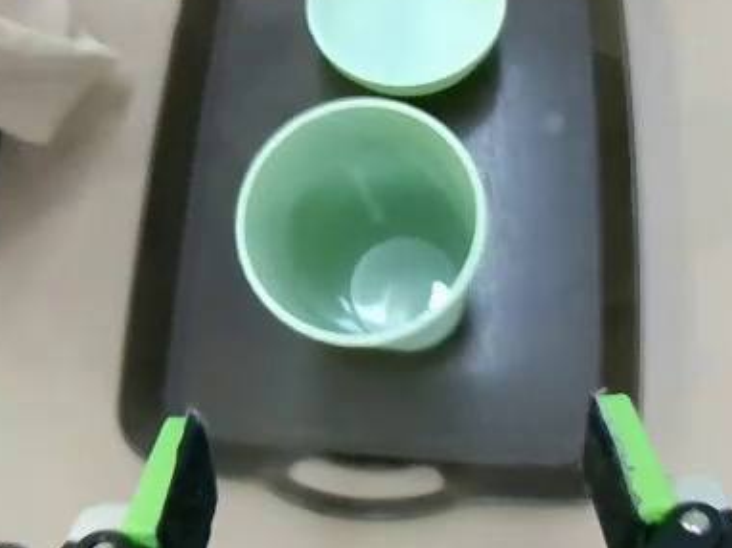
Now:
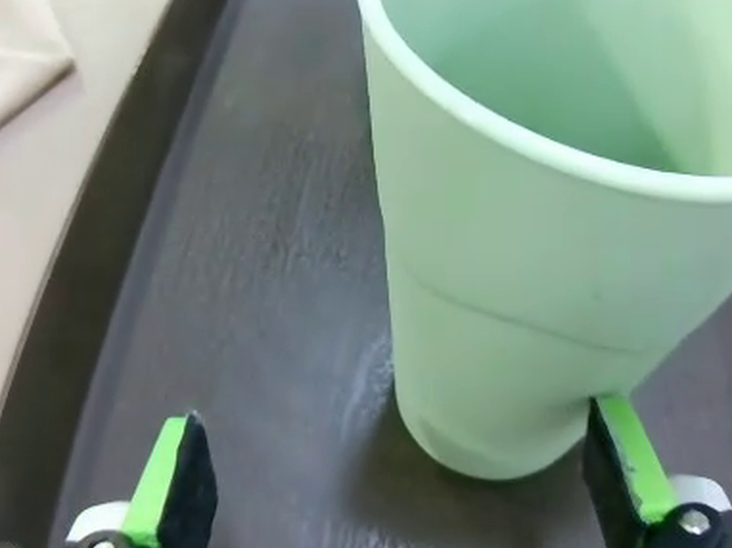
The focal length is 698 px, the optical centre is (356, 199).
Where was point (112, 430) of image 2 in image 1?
[189, 308]
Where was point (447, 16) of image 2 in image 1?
[290, 170]
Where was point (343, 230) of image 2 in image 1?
hidden
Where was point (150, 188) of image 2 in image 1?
[191, 146]
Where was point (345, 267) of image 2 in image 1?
hidden
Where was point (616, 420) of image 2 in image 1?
on the gripper
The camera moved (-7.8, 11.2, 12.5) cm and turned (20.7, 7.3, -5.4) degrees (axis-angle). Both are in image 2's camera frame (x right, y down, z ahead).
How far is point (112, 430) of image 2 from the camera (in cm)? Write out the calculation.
Match in image 1: (189, 308)
Lens distortion: too large to triangulate
Depth by eye ~ 21.9 cm
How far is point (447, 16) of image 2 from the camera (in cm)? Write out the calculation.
Match in image 1: (290, 170)
Lens distortion: small
Corrected for the turn = (290, 170) rotated by (-20.7, -7.3, 5.4) degrees = (183, 421)
Shift in y = 421 - 16 = 405 px
Pixels from centre = 421 - 199 = 222 px
Depth = (focal length * move down - pixels from centre * move ahead) / shift = (698 * 11.2 - 222 * 12.5) / 405 = (7817.6 - 2775) / 405 = 5042.6 / 405 = 12.5 cm
